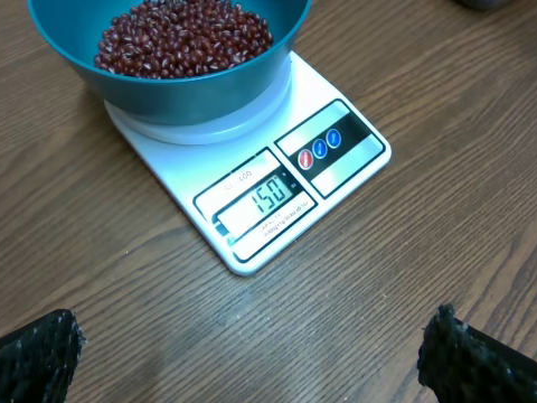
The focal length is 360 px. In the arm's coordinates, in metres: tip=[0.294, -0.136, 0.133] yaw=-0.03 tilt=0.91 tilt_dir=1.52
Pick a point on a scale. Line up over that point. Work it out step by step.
Scale: at (257, 169)
Where the gripper would land: (249, 358)
Error right in the picture ~ 0.003 m
Error up in the picture ~ 0.120 m
Picture right, in the arm's axes = (cos(yaw), sin(yaw)) = (cos(-0.03), sin(-0.03)) = (1.000, -0.030)
Picture up, in the arm's axes = (-sin(yaw), cos(yaw)) = (0.030, 1.000)
Move = error right * picture right + error up * picture up = 0.003 * (1.000, -0.030) + 0.120 * (0.030, 1.000) = (0.007, 0.120) m
Goal = tip + move = (0.294, -0.136) + (0.007, 0.120) = (0.301, -0.016) m
Distance to move = sqrt(0.007**2 + 0.120**2) = 0.120 m
Already lined up (within 0.02 m)? 0.120 >= 0.02, so no
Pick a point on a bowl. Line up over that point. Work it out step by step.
Bowl: at (172, 101)
Where the gripper would land: (249, 358)
Error right in the picture ~ -0.044 m
Error up in the picture ~ 0.124 m
Picture right, in the arm's axes = (cos(yaw), sin(yaw)) = (cos(-0.03), sin(-0.03)) = (1.000, -0.030)
Picture up, in the arm's axes = (-sin(yaw), cos(yaw)) = (0.030, 1.000)
Move = error right * picture right + error up * picture up = -0.044 * (1.000, -0.030) + 0.124 * (0.030, 1.000) = (-0.040, 0.125) m
Goal = tip + move = (0.294, -0.136) + (-0.040, 0.125) = (0.254, -0.011) m
Distance to move = sqrt((-0.040)**2 + 0.125**2) = 0.131 m
Already lined up (within 0.02 m)? 0.131 >= 0.02, so no
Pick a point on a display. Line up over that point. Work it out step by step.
Display: at (272, 194)
Where the gripper would land: (249, 358)
Error right in the picture ~ 0.014 m
Error up in the picture ~ 0.102 m
Picture right, in the arm's axes = (cos(yaw), sin(yaw)) = (cos(-0.03), sin(-0.03)) = (1.000, -0.030)
Picture up, in the arm's axes = (-sin(yaw), cos(yaw)) = (0.030, 1.000)
Move = error right * picture right + error up * picture up = 0.014 * (1.000, -0.030) + 0.102 * (0.030, 1.000) = (0.017, 0.102) m
Goal = tip + move = (0.294, -0.136) + (0.017, 0.102) = (0.311, -0.034) m
Distance to move = sqrt(0.017**2 + 0.102**2) = 0.103 m
Already lined up (within 0.02 m)? 0.103 >= 0.02, so no
